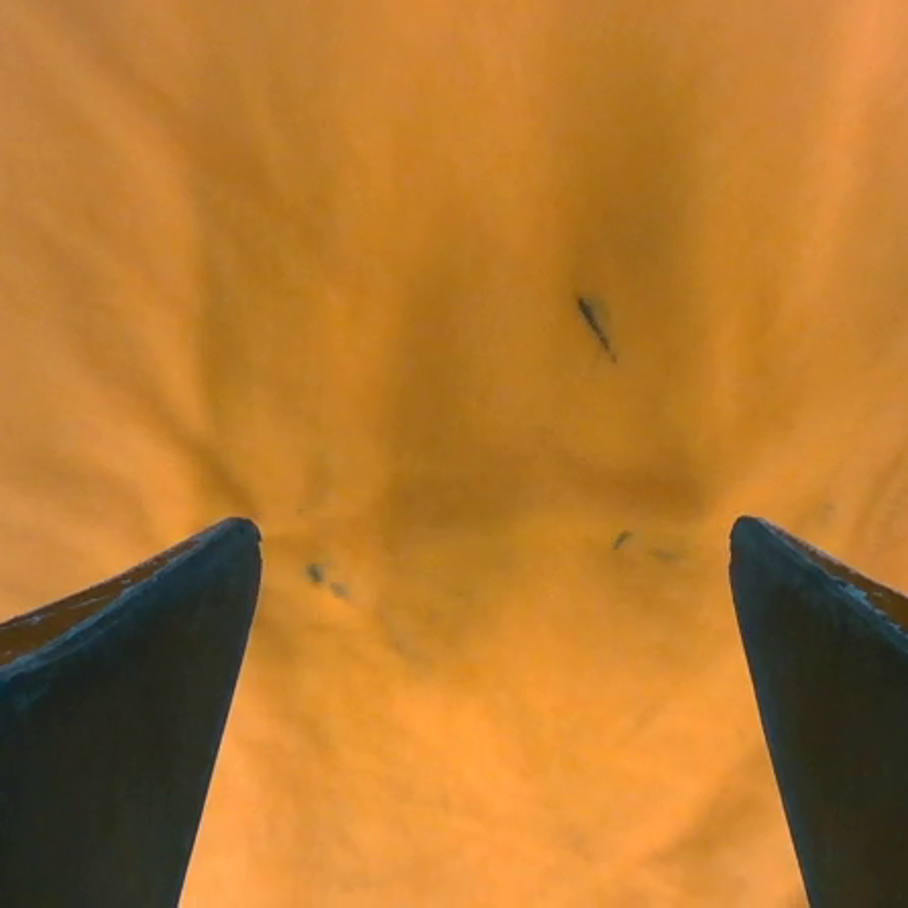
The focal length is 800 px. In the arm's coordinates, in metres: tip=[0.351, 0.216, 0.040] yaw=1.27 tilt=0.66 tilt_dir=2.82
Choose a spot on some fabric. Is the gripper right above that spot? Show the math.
Fabric: at (501, 261)
Where the gripper would land: (492, 507)
Gap right in the picture ≈ 0.001 m
Gap up in the picture ≈ 0.050 m
Picture right, in the arm's axes = (cos(yaw), sin(yaw)) = (cos(1.27), sin(1.27)) = (0.296, 0.955)
Picture up, in the arm's axes = (-sin(yaw), cos(yaw)) = (-0.955, 0.296)
Move = gap right * picture right + gap up * picture up = 0.001 * (0.296, 0.955) + 0.050 * (-0.955, 0.296) = (-0.047, 0.016) m
Goal = tip + move = (0.351, 0.216) + (-0.047, 0.016) = (0.304, 0.232) m
Length of the move = sqrt((-0.047)^2 + 0.016^2) = 0.050 m
Lined up (within 0.02 m)? 0.050 >= 0.02, so no
